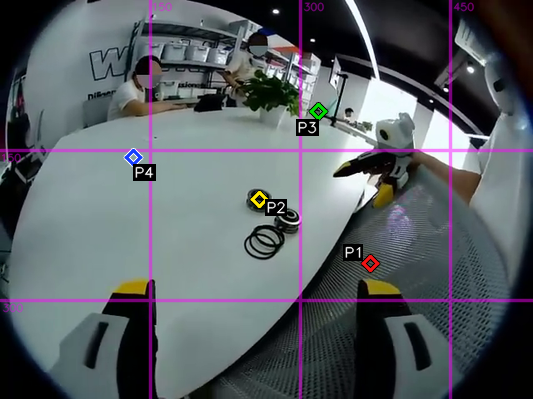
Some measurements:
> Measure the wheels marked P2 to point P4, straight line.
358 mm
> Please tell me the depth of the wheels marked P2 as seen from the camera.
290 mm
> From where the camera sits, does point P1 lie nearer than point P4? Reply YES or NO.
YES
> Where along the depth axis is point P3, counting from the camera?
2026 mm
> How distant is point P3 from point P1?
2334 mm
